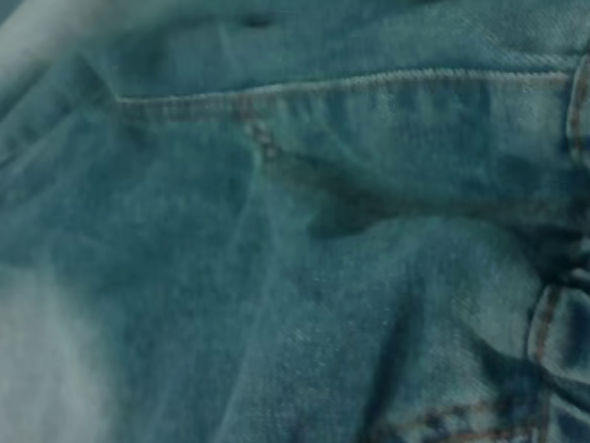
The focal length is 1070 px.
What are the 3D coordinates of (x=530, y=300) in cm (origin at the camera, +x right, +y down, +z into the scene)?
(5.2, 1.7, 24.0)

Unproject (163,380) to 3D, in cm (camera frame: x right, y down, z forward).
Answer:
(-4.2, 5.0, 34.4)

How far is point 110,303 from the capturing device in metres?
0.378

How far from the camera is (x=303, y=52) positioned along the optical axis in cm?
31.3

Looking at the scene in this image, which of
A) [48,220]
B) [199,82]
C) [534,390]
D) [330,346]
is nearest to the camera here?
[534,390]

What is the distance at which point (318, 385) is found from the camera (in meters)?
0.276

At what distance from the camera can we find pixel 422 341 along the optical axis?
259 millimetres

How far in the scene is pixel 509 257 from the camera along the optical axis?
0.805ft

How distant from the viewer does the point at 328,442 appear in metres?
0.271

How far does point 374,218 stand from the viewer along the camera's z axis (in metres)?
0.282

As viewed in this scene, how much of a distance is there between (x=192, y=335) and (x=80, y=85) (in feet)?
0.410

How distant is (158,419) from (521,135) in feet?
0.524

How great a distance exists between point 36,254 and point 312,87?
169 mm

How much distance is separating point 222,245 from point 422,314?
0.302 ft

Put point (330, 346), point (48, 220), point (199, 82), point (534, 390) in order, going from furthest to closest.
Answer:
point (48, 220) → point (199, 82) → point (330, 346) → point (534, 390)

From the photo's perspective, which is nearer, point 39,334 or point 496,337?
point 496,337

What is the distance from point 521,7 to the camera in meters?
0.245

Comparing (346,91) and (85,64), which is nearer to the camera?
(346,91)

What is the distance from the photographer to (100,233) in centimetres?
38.8

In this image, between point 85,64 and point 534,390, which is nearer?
point 534,390

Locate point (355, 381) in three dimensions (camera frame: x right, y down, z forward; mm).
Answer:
(15, 40, 270)

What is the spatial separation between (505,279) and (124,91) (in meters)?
0.188

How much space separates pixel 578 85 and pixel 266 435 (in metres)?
0.120
